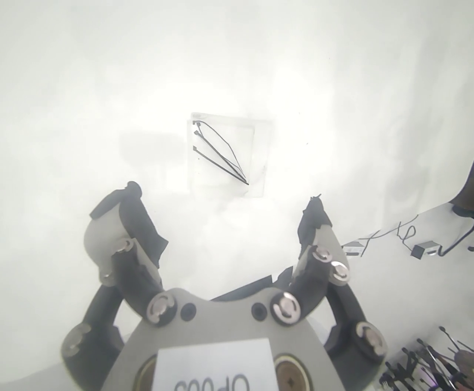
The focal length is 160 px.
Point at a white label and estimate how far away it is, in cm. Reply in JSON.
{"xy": [214, 364], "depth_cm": 4.7}
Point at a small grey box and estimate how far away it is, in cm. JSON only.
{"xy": [424, 250], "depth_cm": 156.0}
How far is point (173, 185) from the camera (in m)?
0.223
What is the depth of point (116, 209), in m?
0.091
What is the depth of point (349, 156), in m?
0.287
